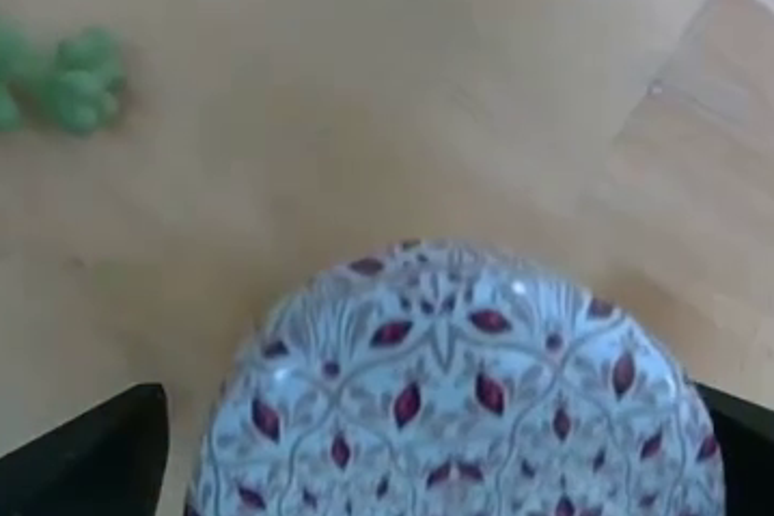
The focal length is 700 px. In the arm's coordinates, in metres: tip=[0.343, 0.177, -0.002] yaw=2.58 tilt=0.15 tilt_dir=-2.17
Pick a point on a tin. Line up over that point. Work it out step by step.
Tin: pixel (455, 465)
Where the gripper would land: (431, 420)
Gap right in the image ~ -0.001 m
Gap up in the image ~ 0.010 m (measured in the arm's xy plane; from this camera angle, the point appears below the landing spot)
Image right, in the arm's axes = (cos(yaw), sin(yaw)) = (cos(2.58), sin(2.58)) = (-0.846, 0.533)
Image up, in the arm's axes = (-sin(yaw), cos(yaw)) = (-0.533, -0.846)
Move = gap right * image right + gap up * image up = -0.001 * (-0.846, 0.533) + 0.010 * (-0.533, -0.846) = (-0.004, -0.009) m
Goal = tip + move = (0.343, 0.177) + (-0.004, -0.009) = (0.339, 0.168) m
Length of the move = sqrt((-0.004)**2 + (-0.009)**2) = 0.010 m
Lined up before the move (within 0.02 m)? 0.010 < 0.02, so yes
